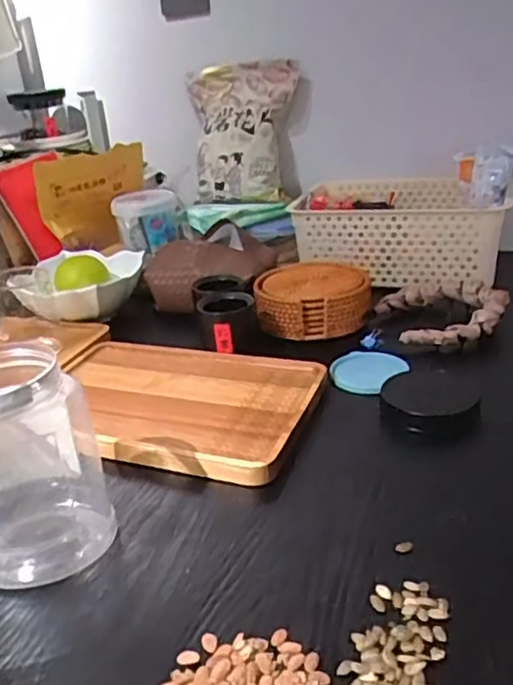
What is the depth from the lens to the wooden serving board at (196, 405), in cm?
66.2
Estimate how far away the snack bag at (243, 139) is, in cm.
107.4
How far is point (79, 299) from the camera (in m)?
0.884
